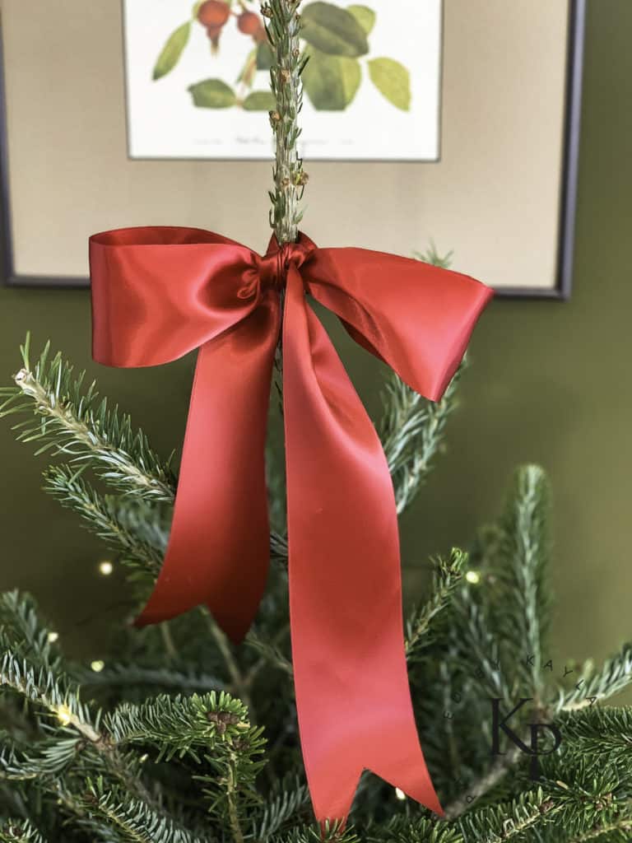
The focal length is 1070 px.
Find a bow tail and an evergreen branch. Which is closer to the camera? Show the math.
Bow tail: at (342, 579), depth ≈ 59.3 cm
Evergreen branch: at (525, 571), depth ≈ 74.9 cm
Compare the depths: 59.3 < 74.9
Closer: bow tail
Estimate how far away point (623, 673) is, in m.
0.664
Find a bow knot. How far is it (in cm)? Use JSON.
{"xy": [282, 260], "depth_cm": 60.5}
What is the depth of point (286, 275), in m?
0.606
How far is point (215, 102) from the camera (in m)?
0.784
